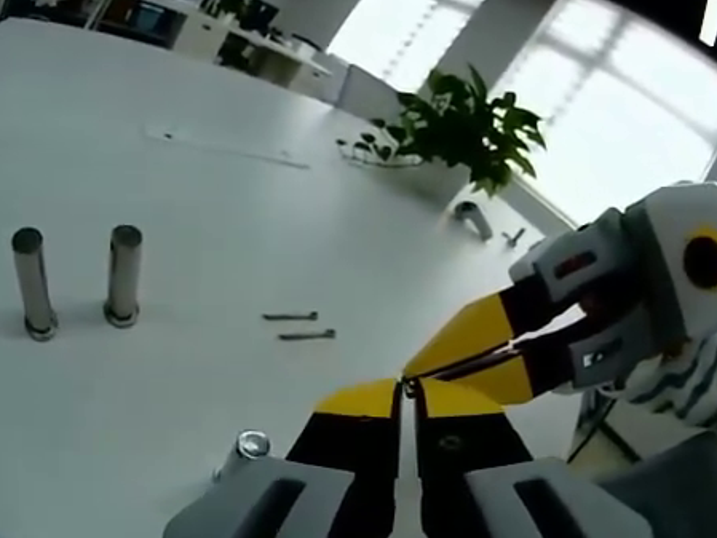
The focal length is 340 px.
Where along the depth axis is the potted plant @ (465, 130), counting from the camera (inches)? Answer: That's 29.9 in.
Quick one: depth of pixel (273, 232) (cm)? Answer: The camera is 35.4 cm from pixel (273, 232).
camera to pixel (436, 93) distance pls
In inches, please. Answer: The camera is 31.4 in from pixel (436, 93).
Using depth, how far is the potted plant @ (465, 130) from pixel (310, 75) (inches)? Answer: My estimate is 106.5 in.
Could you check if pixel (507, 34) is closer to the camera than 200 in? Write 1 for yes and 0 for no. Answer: 1
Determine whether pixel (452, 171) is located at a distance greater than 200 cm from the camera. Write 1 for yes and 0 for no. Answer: 0
